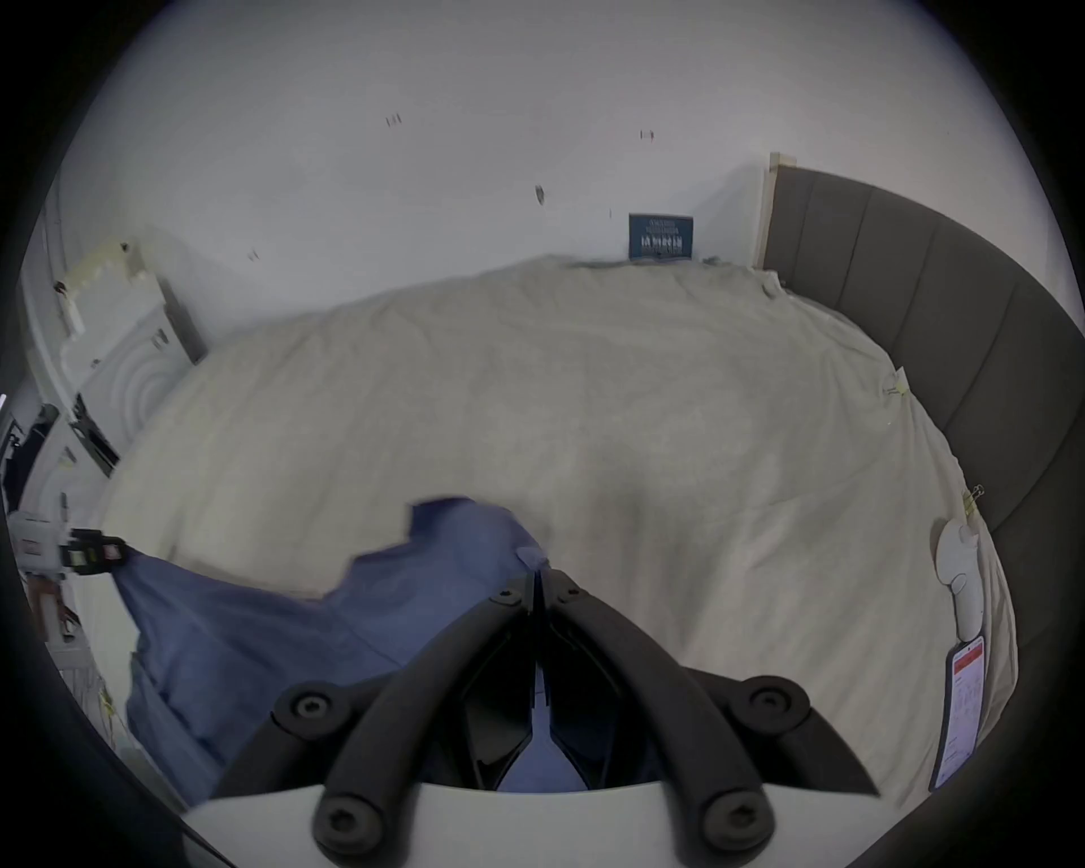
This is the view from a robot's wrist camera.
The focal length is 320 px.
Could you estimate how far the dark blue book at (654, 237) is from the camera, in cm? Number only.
71.8
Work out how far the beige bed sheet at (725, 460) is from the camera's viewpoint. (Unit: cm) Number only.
26.5
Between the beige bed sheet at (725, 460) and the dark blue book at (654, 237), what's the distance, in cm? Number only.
72.5
